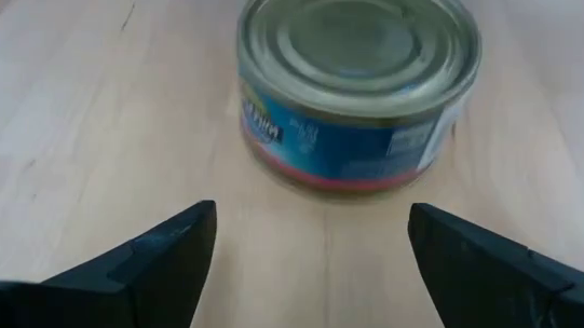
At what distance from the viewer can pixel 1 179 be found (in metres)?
0.127

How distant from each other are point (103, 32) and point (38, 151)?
0.073 m

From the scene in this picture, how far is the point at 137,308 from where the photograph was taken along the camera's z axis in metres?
0.064

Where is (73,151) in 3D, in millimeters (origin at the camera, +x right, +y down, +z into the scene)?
(-88, -5, 135)

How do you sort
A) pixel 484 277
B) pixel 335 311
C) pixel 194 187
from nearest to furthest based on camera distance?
1. pixel 484 277
2. pixel 335 311
3. pixel 194 187

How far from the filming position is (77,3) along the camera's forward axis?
0.609 ft

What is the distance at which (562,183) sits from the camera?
0.135m

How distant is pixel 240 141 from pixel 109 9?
0.117 meters

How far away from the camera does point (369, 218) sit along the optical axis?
0.125m

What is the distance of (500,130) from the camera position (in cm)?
14.7

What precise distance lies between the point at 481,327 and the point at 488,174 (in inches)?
2.94

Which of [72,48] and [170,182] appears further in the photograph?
[72,48]

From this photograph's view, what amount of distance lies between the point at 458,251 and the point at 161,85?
133 mm

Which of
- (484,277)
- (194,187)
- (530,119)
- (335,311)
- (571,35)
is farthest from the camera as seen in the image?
(571,35)

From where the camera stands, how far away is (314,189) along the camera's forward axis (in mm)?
127

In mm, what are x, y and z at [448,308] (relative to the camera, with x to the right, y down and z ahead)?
(39, 36, 89)

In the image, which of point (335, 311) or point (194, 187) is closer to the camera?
point (335, 311)

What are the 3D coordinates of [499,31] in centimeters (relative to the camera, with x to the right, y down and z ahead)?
(10.5, -6.7, 18.0)

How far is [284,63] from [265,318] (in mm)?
78

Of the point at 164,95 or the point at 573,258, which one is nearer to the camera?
the point at 573,258

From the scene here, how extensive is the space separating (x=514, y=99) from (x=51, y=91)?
20.6cm

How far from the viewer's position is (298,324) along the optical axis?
0.107 metres

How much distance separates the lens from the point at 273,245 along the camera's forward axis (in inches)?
4.68
